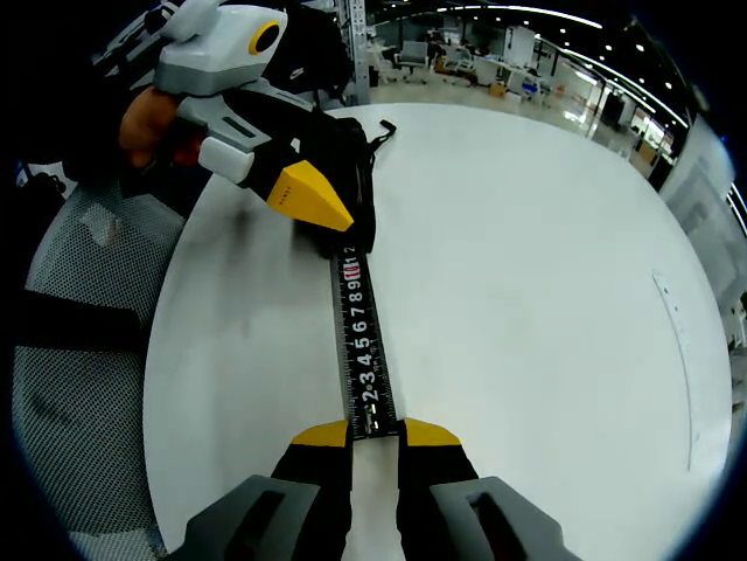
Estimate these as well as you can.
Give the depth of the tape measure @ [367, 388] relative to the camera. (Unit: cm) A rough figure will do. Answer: 12 cm
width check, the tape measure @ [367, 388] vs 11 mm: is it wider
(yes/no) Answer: yes
